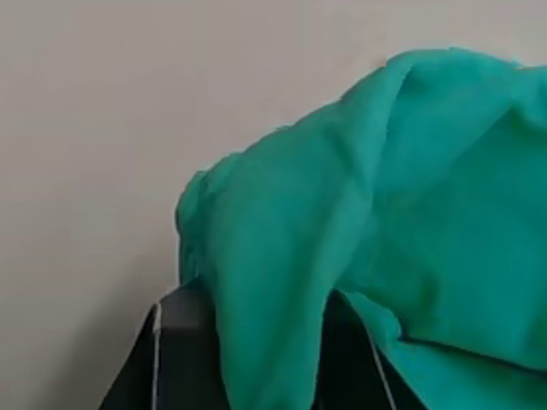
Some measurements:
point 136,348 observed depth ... 7 cm
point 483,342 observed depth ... 11 cm
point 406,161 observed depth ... 10 cm
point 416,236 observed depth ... 10 cm
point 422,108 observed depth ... 9 cm
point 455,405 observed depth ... 11 cm
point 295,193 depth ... 8 cm
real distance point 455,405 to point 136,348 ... 5 cm
